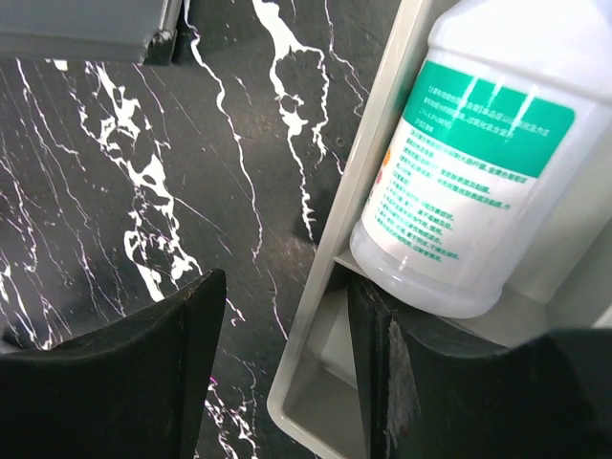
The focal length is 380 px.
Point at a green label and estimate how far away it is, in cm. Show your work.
Location: (513, 129)
Opposite edges: (410, 95), (556, 145)
Size in pixels = √((556 - 410)² + (145 - 95)²) = 154 px
True size ≈ 3.4 cm
Distance from the camera = focal length × true size / size in pixels = 380 × 3.4 / 154 = 8.4 cm
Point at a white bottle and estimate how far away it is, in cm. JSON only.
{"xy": [509, 107], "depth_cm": 7.6}
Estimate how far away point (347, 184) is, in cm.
10.8
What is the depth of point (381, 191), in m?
0.10
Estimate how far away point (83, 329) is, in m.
0.29
